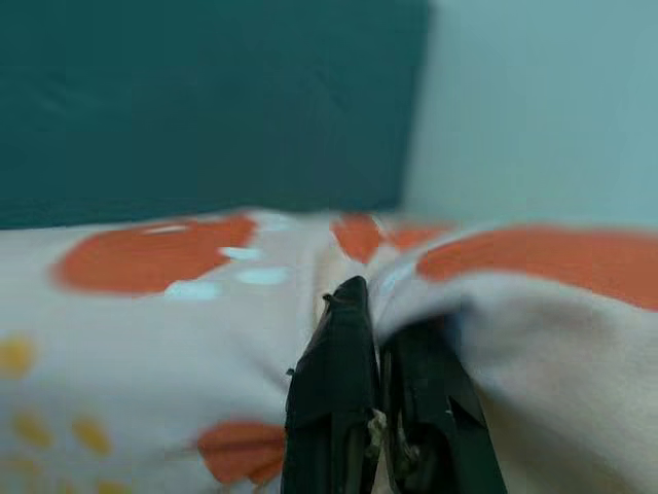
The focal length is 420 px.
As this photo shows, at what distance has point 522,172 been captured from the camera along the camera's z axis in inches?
30.56

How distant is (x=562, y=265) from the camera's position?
7.0 cm

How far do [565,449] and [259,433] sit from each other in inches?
2.22

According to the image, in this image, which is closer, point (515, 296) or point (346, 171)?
point (515, 296)

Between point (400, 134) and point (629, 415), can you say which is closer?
point (629, 415)

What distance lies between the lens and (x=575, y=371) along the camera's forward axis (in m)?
0.065

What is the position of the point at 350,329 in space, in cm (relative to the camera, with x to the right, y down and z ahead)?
(0.3, 1.6, 7.4)

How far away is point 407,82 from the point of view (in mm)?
843

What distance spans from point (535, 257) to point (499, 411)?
27 mm

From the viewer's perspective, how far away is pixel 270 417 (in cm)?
8.7

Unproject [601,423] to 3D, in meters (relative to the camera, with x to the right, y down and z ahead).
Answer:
(0.040, 0.027, 0.061)

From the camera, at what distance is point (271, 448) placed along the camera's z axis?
8.5cm

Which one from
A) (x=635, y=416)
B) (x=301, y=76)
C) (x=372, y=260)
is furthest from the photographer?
(x=301, y=76)

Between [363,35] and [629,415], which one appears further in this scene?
[363,35]

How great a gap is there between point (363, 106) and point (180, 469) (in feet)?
2.561

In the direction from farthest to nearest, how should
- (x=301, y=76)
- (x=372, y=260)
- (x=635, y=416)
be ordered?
1. (x=301, y=76)
2. (x=372, y=260)
3. (x=635, y=416)

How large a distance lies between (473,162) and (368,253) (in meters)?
0.795

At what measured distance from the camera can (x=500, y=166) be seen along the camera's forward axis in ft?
2.632

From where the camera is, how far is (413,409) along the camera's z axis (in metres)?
0.064

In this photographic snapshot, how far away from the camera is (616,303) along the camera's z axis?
6.7 cm

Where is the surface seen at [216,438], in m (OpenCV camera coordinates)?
(-0.025, 0.042, 0.090)

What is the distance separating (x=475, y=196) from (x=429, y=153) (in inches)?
5.64

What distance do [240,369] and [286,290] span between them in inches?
1.04
